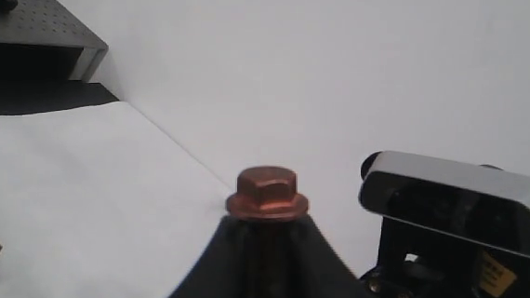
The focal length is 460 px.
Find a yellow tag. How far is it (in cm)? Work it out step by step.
Pixel: (495, 270)
Edge pixels: (482, 290), (500, 264)
Span in pixels = sqrt((500 - 482)^2 + (290 - 264)^2) = 32 px
Physical span ≈ 1.7 cm
Depth = focal length * physical span / span in pixels = 460 * 1.7 / 32 = 24.4 cm
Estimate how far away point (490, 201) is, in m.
0.196
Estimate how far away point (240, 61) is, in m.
0.742
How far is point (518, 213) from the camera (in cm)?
19.0
